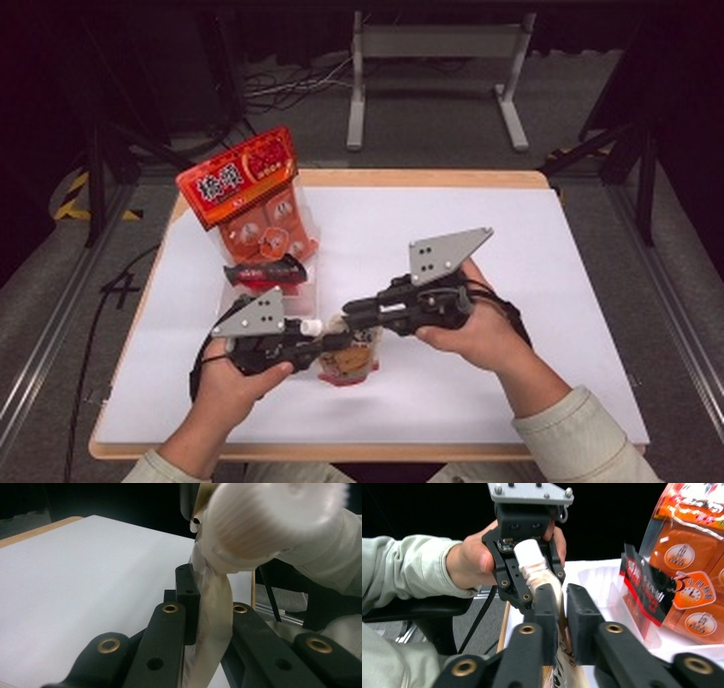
the ribbed cap at <273, 517> distance from viewpoint - 5 cm
camera-to-spot at <22, 671> distance - 20 cm
the spot at <29, 640> range from camera - 23 cm
3D distance between the spot at <92, 498> and the ribbed cap at <273, 517> - 140 cm
line length the spot at <100, 554> to the spot at <251, 632> - 41 cm
